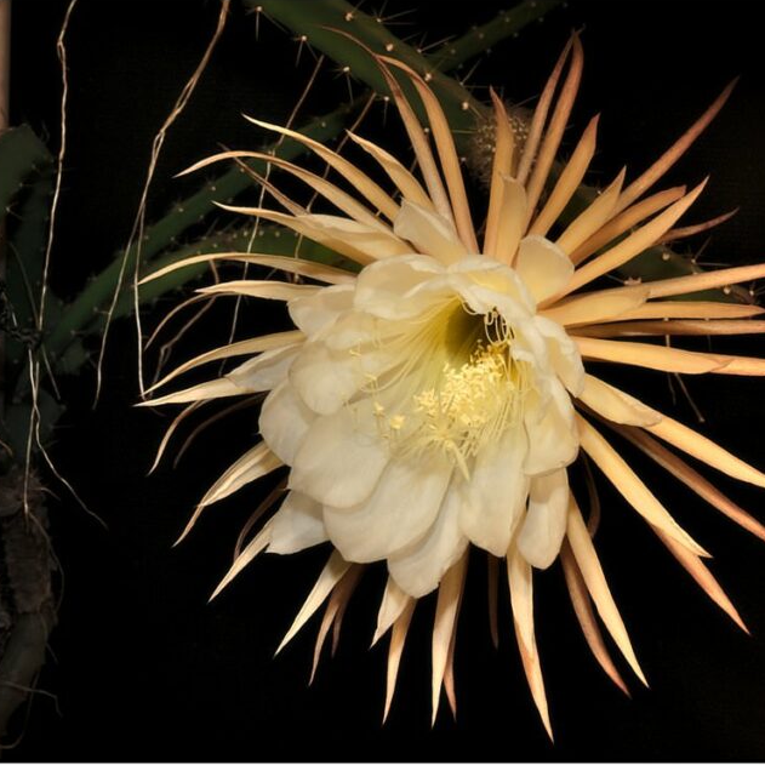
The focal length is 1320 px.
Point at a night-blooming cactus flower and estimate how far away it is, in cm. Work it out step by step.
Location: (472, 370)
Opposite edges: (324, 633), (576, 43)
Size in the image = √((576 − 324)² + (633 − 43)²) = 642 px
Actual size ≈ 25.5 cm
Distance from the camera = focal length × actual size ÷ size in the image = 1320 × 25.5 ÷ 642 = 52.4 cm
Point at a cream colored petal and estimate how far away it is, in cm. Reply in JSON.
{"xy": [709, 326], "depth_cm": 51.5}
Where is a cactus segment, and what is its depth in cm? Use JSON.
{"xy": [239, 182], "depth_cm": 63.7}
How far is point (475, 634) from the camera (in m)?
0.646
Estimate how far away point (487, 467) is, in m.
0.517
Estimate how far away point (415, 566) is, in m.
0.528
